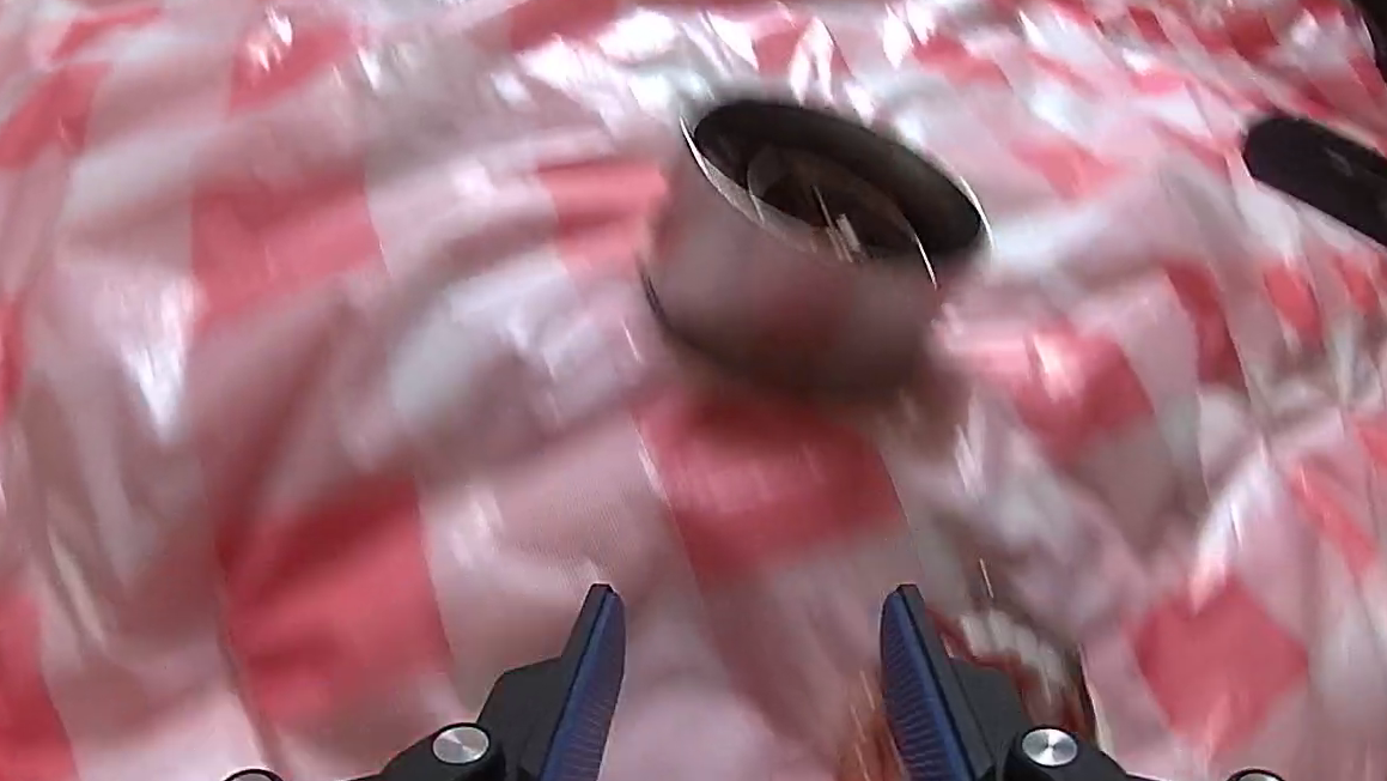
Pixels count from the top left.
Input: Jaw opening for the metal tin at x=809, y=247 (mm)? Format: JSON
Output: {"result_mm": 80}
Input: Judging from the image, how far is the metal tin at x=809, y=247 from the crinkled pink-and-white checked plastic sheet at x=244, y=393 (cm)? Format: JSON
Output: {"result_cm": 14.1}
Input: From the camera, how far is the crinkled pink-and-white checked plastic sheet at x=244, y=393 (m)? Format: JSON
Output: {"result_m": 0.144}
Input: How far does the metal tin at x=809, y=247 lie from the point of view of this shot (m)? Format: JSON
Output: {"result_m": 0.175}
